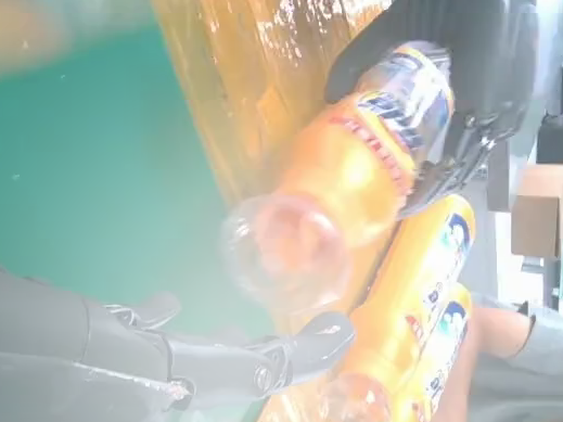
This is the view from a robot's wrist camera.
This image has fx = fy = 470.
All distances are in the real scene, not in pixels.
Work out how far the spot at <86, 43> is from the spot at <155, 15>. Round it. About 5cm apart.
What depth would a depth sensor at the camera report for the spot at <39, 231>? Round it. Maybe 21cm.
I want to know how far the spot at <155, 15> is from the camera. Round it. 25cm, roughly.
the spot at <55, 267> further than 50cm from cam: No
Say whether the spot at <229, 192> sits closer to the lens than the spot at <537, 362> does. Yes
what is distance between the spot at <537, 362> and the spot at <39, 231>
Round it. Just about 78cm.
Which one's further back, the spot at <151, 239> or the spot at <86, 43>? the spot at <151, 239>
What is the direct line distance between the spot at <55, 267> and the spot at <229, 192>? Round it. Just about 13cm.
